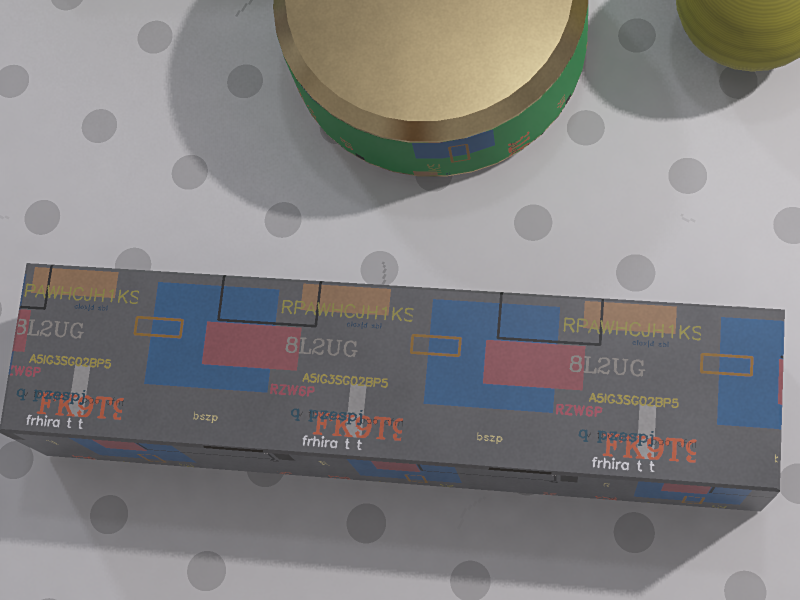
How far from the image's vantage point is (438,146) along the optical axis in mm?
393

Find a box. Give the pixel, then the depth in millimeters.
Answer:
(401,384), 367 millimeters

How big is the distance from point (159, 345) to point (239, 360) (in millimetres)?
21

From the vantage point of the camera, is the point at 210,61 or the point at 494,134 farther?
the point at 210,61

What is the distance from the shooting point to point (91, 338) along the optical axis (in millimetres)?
378

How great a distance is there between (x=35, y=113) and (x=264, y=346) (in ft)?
0.389

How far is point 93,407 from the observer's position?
37.4 cm

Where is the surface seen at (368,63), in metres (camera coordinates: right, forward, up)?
(-0.008, 0.393, 0.062)

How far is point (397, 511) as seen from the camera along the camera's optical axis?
39.7 cm

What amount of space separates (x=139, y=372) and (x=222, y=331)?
0.023 metres

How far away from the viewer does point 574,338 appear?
0.365 meters

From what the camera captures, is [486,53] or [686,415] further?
[486,53]

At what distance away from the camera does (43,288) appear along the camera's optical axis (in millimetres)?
383

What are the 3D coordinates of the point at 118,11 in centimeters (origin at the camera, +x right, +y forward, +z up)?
(-8.4, 44.5, 8.6)

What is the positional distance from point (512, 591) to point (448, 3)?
15.5cm

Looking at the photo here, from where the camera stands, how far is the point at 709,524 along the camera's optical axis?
387 mm

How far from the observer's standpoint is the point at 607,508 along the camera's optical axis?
1.283 feet
